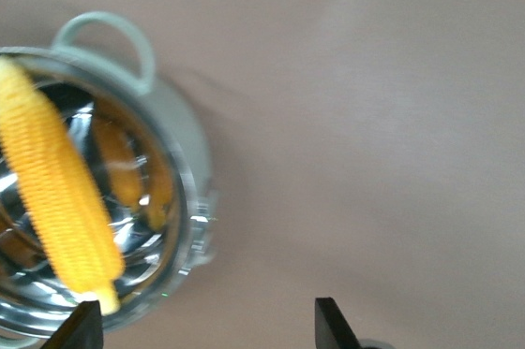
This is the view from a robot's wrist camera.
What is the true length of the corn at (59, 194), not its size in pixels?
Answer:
8.4 inches
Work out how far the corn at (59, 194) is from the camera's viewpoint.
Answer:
10.6 inches
